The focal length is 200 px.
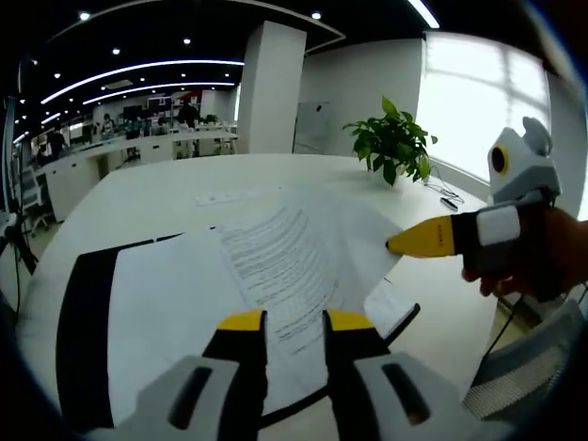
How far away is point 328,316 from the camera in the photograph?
0.098 meters

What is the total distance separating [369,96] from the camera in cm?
229.6

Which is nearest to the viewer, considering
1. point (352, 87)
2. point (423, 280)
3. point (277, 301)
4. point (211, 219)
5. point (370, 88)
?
point (277, 301)

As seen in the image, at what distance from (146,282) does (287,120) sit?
3.046 metres

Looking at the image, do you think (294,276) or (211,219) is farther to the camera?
(211,219)

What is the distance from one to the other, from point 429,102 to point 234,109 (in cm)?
610.7

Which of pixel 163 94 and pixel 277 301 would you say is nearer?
pixel 277 301

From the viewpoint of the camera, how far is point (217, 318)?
0.182 metres

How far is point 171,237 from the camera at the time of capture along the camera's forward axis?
0.304 metres

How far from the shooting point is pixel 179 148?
12.085ft

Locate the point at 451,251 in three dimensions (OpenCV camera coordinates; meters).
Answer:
(0.098, 0.019, 0.094)

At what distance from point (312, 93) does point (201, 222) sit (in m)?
3.691

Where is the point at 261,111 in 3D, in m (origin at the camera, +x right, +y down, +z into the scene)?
(-0.468, -1.541, 2.472)

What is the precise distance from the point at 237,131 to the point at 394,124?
2.740 meters

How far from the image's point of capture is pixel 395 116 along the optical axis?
689 millimetres

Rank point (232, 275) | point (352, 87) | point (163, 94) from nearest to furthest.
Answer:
point (232, 275) → point (352, 87) → point (163, 94)

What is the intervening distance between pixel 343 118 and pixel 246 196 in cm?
285.3

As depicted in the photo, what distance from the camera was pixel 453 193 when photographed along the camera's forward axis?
3.247ft

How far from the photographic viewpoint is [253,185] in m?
0.574

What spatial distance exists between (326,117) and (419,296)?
3.307m

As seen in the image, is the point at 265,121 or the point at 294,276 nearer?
the point at 294,276

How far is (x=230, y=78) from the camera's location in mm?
5184

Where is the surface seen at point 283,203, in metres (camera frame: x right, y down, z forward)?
(-0.024, -0.040, 0.465)
